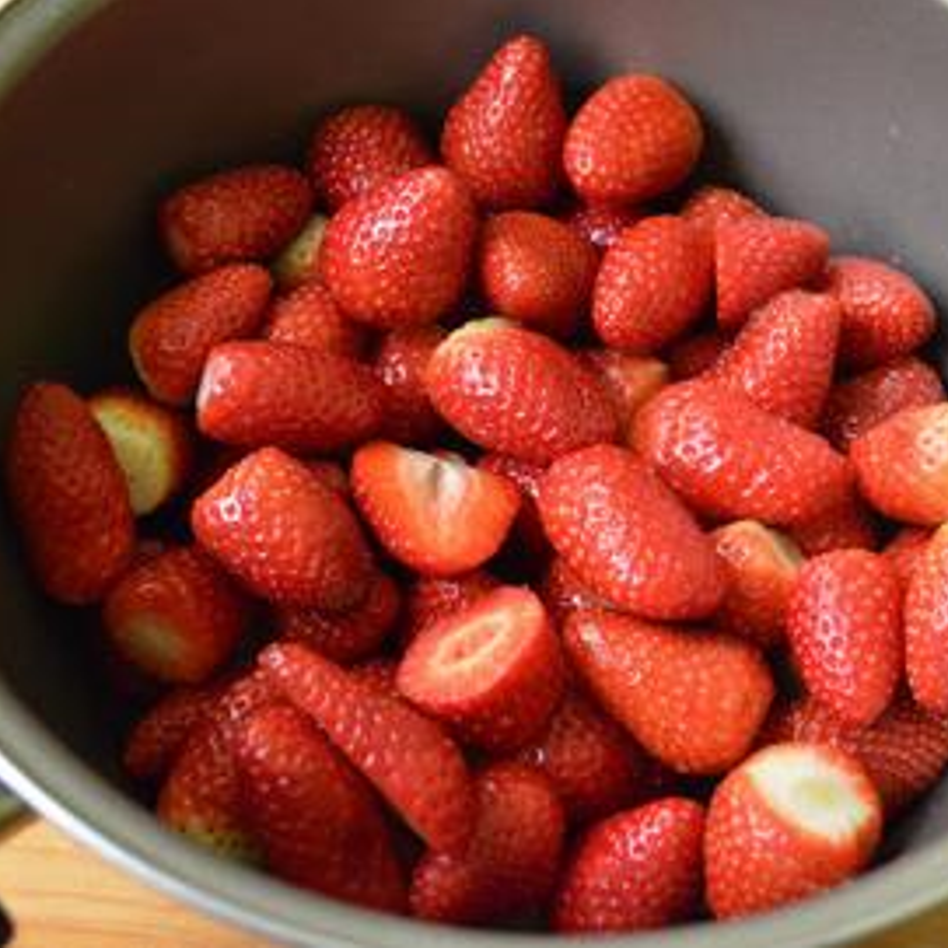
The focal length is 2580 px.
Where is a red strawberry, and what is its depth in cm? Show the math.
Pixel: (739, 456)
Opposite edges: (638, 418), (844, 498)
Apparent span = sqrt((844 - 638)^2 + (498 - 418)^2) = 221 px
Physical span: about 4.1 cm
Depth = focal length * physical span / apparent span = 2580 * 4.1 / 221 = 47.9 cm
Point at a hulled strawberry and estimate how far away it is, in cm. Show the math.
Pixel: (68, 494)
Opposite edges: (43, 383), (89, 599)
Apparent span = sqrt((89 - 43)^2 + (599 - 383)^2) = 221 px
Physical span: about 4.0 cm
Depth = focal length * physical span / apparent span = 2580 * 4.0 / 221 = 46.7 cm
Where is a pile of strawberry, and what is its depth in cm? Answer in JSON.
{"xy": [533, 519], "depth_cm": 49.0}
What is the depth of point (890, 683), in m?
0.458
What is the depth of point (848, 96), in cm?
51.3
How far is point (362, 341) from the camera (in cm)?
51.0
